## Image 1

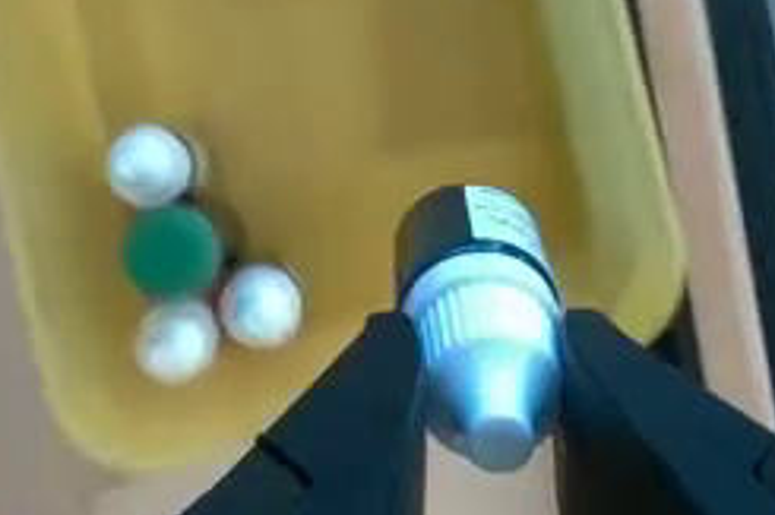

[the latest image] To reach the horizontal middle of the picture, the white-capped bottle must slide right.
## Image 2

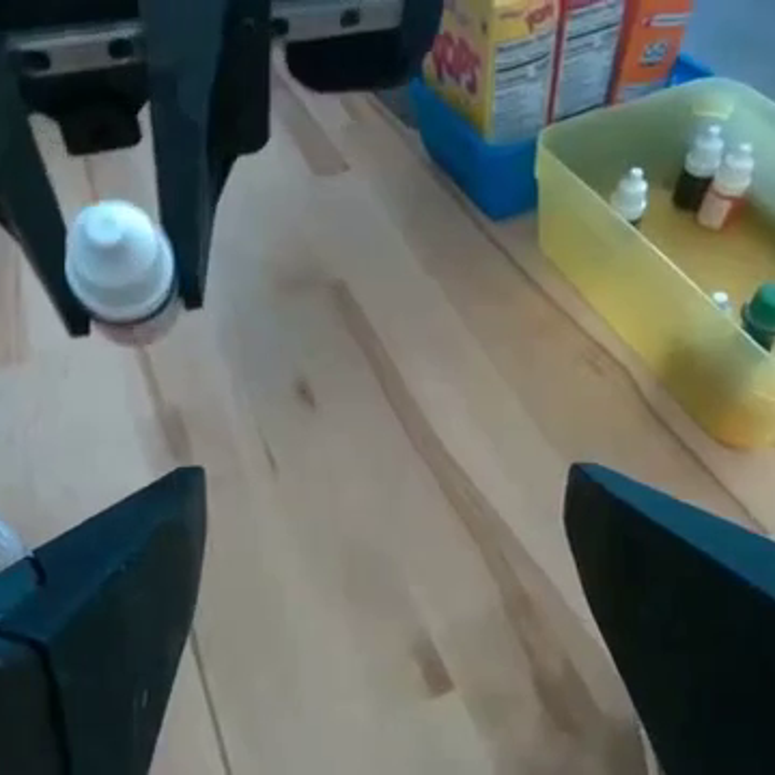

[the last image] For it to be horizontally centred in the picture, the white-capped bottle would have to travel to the right.
